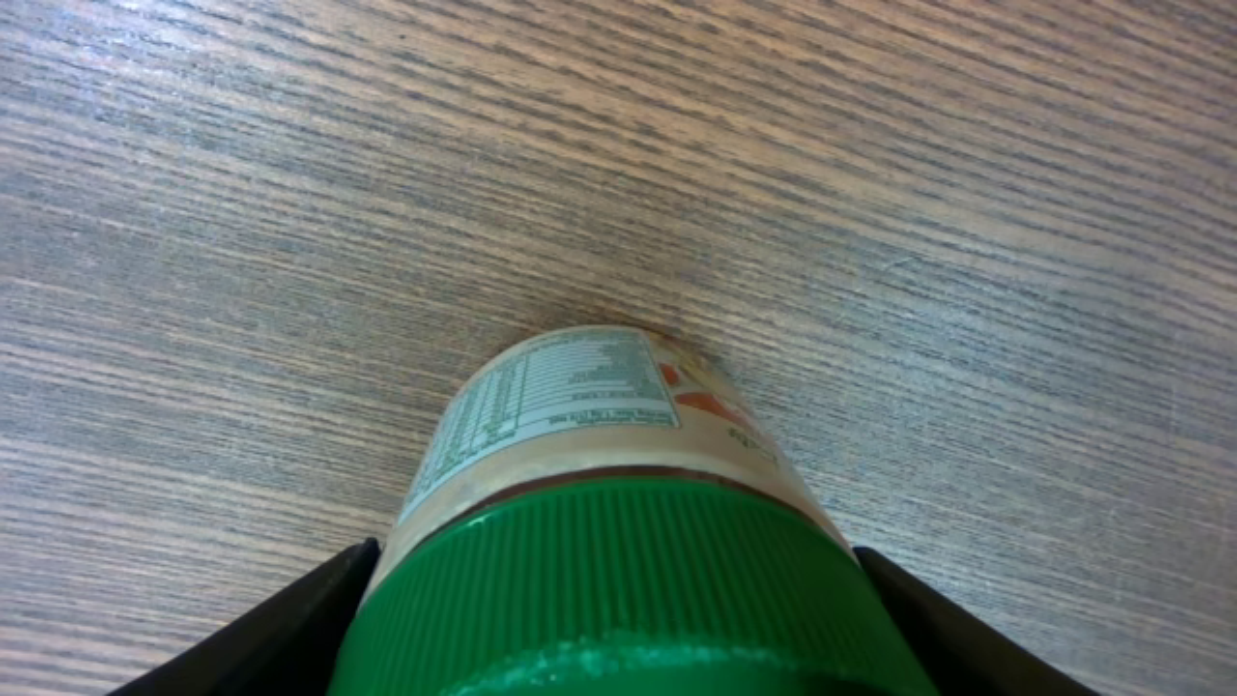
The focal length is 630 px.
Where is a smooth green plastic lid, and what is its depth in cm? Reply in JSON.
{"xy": [615, 586], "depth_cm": 5.7}
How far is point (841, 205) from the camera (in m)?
0.120
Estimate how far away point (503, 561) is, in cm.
6.1
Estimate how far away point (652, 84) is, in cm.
11.1
